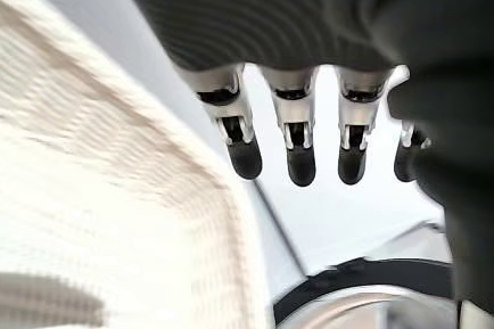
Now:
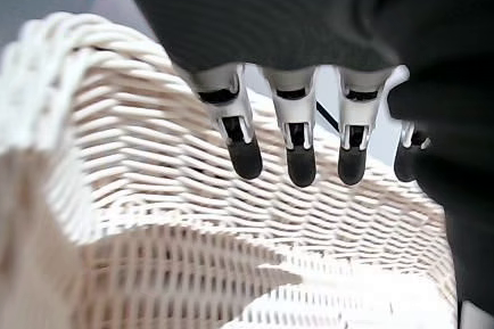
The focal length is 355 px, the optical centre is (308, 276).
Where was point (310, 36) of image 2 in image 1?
on the gripper
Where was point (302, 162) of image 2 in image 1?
on the gripper
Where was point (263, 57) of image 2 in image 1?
on the gripper
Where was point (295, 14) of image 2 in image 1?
on the gripper
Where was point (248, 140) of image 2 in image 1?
on the gripper
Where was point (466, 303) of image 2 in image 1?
on the gripper
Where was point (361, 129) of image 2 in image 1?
on the gripper
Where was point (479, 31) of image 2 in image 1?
on the gripper
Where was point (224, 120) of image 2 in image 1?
on the gripper
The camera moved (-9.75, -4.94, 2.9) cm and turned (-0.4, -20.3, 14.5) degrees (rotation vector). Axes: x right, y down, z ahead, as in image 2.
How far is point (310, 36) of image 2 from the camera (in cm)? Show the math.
Match in image 1: it moves with the camera, so can't triangulate
Estimated depth: about 6.9 cm
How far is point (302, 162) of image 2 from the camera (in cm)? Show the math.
Match in image 1: it moves with the camera, so can't triangulate
Estimated depth: about 14.5 cm
